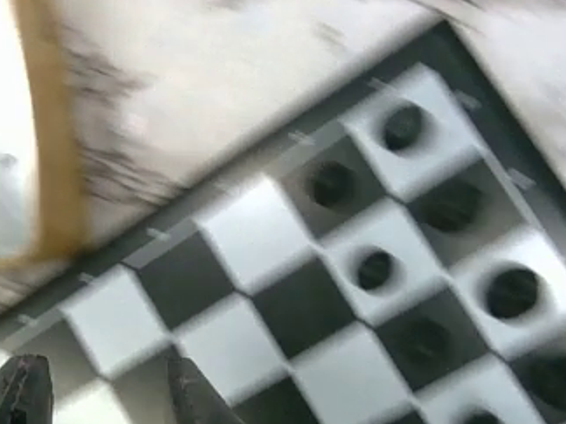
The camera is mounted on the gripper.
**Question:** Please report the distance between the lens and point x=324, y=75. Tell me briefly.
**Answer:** The estimated depth of point x=324, y=75 from the camera is 29.7 centimetres.

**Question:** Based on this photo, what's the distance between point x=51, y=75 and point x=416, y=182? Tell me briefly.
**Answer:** The actual distance between point x=51, y=75 and point x=416, y=182 is close to 14.2 centimetres.

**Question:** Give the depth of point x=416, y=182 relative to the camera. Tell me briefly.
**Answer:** Point x=416, y=182 sits 27.5 centimetres from the camera.

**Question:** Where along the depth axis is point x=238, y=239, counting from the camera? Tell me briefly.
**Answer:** Point x=238, y=239 sits 28.2 centimetres from the camera.

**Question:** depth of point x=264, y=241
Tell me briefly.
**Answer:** The camera is separated from point x=264, y=241 by 28.1 centimetres.

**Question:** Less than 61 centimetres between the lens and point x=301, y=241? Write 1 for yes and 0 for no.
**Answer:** 1

